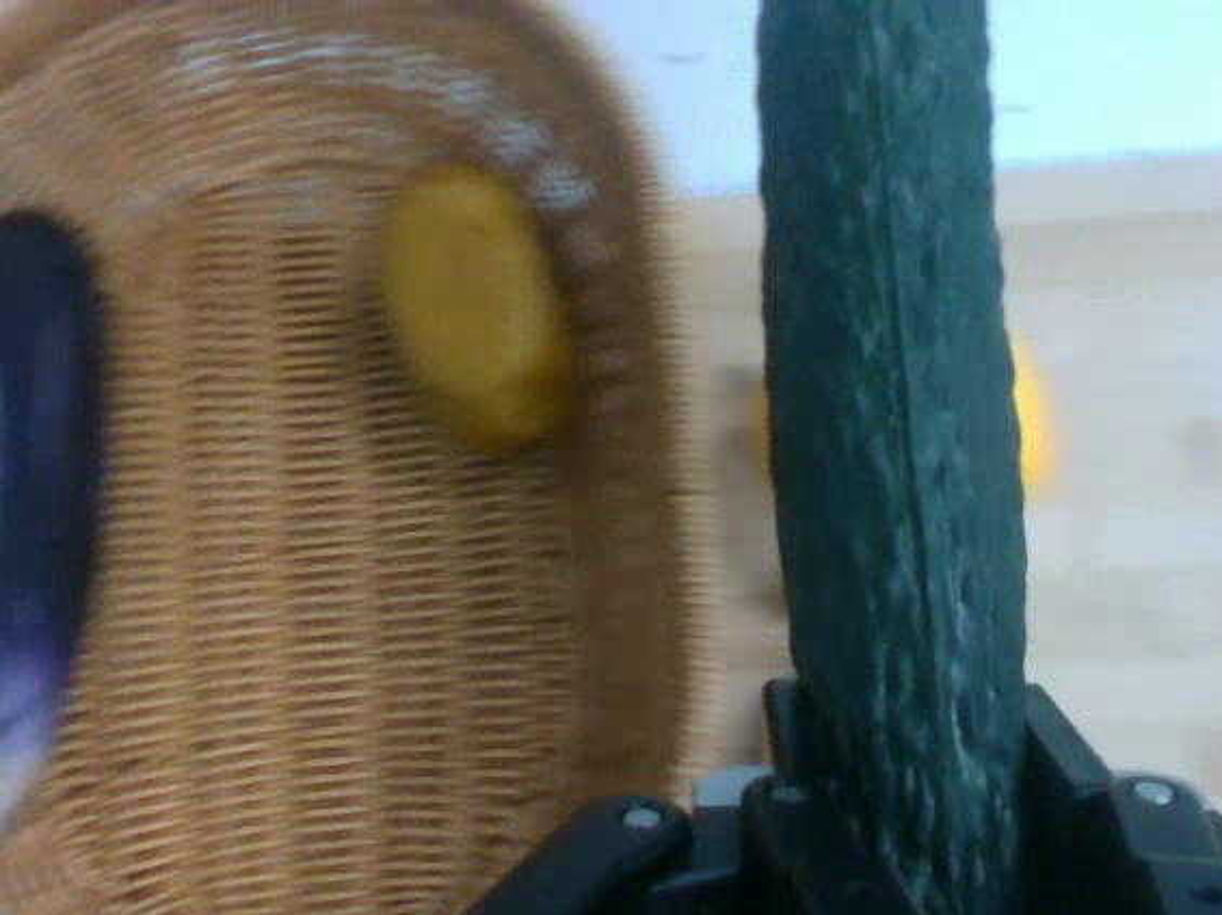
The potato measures 49 mm across.
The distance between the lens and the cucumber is 150 mm.
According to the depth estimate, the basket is 416 mm from the camera.
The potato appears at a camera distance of 379 mm.
